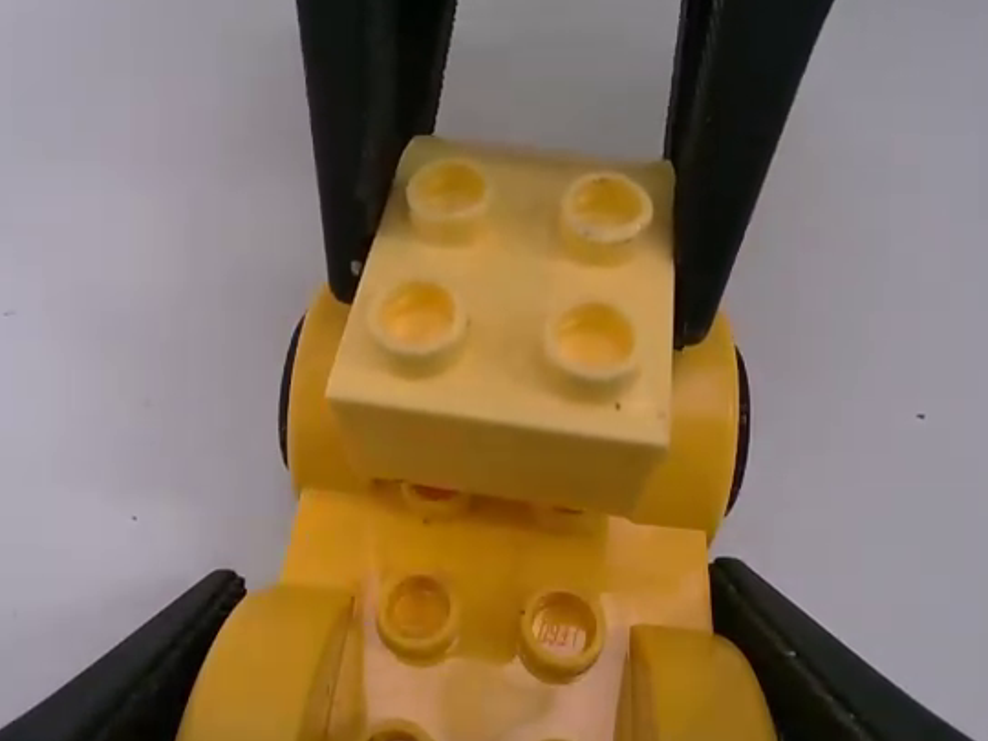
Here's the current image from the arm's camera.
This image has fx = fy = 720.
What's the left-right and up-down distance between where the gripper is pointing and the paler yellow studded block located at (502, 366) (inches)? 0.1 inches to the right, then 1.6 inches up
